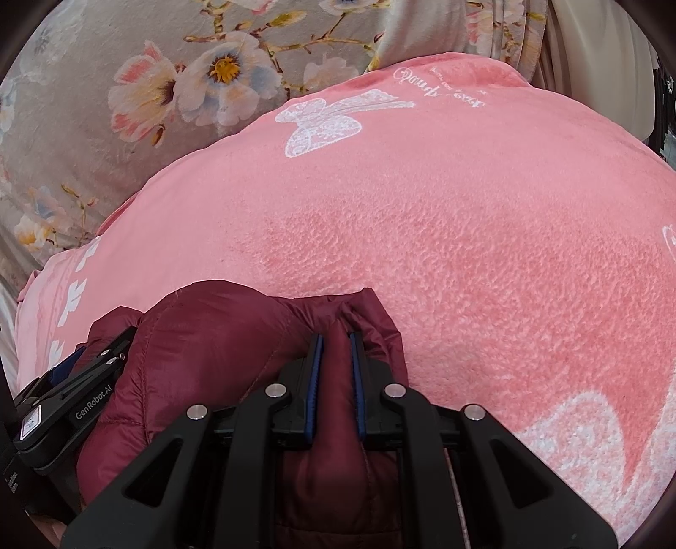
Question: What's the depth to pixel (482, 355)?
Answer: Roughly 10.0cm from the viewpoint.

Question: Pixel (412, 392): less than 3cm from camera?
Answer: no

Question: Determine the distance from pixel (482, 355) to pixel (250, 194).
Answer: About 26.2cm apart.

